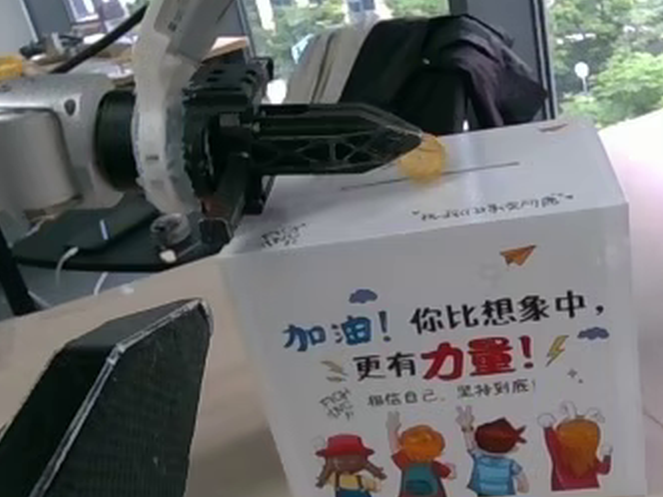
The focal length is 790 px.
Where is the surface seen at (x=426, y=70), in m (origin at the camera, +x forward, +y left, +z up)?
(0.947, -0.113, 0.213)

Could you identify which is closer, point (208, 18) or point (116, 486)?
point (116, 486)

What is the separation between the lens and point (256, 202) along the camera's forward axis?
0.338 m

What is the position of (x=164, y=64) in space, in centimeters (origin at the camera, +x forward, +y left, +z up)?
(30.0, 6.2, 6.8)

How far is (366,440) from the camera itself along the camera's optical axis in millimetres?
343

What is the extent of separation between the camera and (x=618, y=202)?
0.286 meters

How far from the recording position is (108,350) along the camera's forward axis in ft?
0.258

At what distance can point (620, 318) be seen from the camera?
30.1 centimetres

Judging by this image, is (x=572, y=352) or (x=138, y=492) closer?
(x=138, y=492)

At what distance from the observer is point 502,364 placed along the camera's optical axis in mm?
317

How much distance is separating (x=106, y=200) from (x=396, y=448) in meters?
0.165

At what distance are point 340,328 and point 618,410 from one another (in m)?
0.118

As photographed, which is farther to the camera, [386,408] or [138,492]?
[386,408]

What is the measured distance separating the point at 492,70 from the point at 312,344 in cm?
66.3

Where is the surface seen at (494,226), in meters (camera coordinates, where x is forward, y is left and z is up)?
(0.296, -0.061, 0.008)

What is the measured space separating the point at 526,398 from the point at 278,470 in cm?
13.7

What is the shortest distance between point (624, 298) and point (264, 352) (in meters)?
0.147

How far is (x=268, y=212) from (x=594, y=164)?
139 mm

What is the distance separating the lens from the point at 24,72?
34.7 centimetres

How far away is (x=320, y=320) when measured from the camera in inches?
12.74

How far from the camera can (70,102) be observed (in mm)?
326
